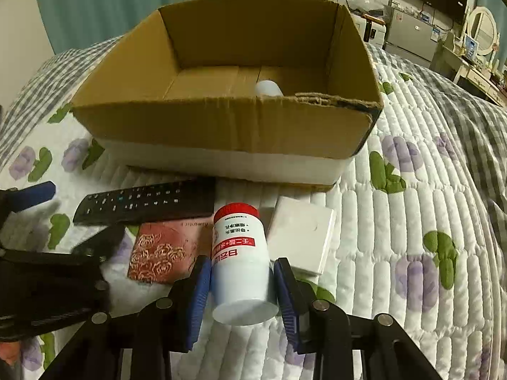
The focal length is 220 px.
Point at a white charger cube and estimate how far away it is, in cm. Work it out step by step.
Pixel: (301, 228)
Edges: (268, 227), (329, 244)
Size in pixels = √((329 - 268)² + (244 - 227)²) = 63 px
Actual size ≈ 4.8 cm
Distance from the camera = focal length · actual size / size in pixels = 220 · 4.8 / 63 = 16.8 cm
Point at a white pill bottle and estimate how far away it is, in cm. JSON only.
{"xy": [243, 293], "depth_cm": 10.2}
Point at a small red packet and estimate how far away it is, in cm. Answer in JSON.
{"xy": [166, 249], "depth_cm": 17.2}
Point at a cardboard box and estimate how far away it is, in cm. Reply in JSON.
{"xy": [172, 101], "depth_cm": 10.6}
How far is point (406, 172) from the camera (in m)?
0.164
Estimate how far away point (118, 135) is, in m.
0.146
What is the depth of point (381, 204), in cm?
16.6
